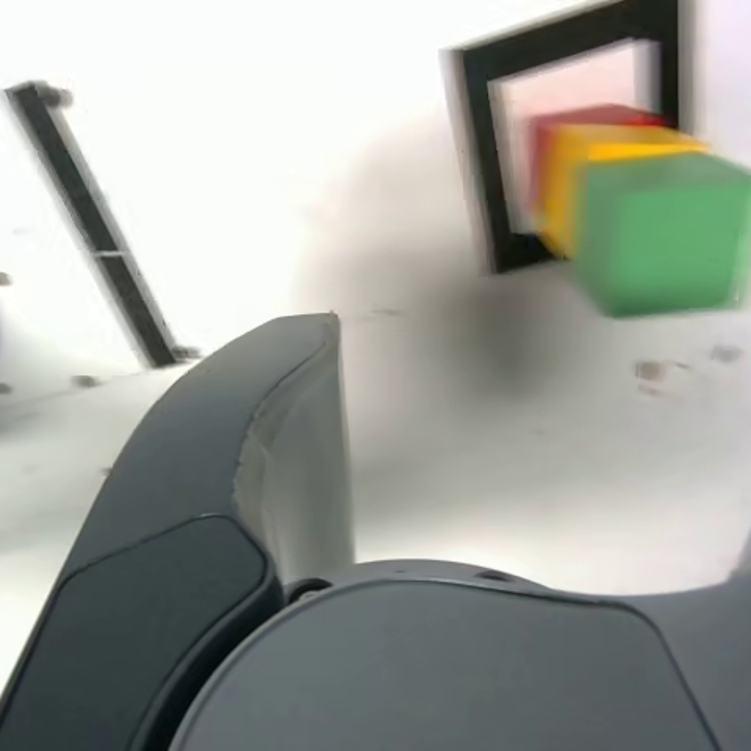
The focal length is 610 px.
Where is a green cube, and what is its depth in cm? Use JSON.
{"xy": [667, 226], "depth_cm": 17.0}
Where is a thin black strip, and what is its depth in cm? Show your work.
Pixel: (44, 124)
Opposite edges: (24, 83), (165, 364)
Size in the image = sqrt((165 - 24)**2 + (364 - 83)**2) = 314 px
True size ~ 14.8 cm
Distance = focal length * true size / size in the image = 610 * 14.8 / 314 = 28.8 cm
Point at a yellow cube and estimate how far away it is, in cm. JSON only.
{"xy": [579, 144], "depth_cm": 21.0}
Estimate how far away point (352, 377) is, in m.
0.340
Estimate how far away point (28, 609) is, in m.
0.451
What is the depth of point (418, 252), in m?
0.302
